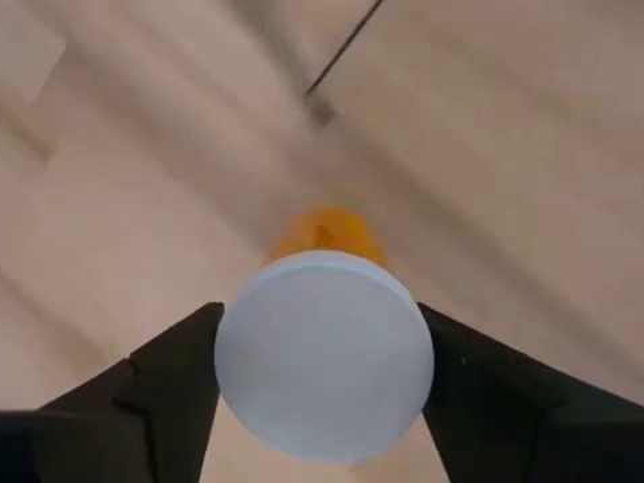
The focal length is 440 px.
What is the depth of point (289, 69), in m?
0.218
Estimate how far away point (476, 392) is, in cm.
7.4
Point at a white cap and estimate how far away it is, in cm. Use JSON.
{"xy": [324, 342], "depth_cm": 8.6}
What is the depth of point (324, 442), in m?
0.091
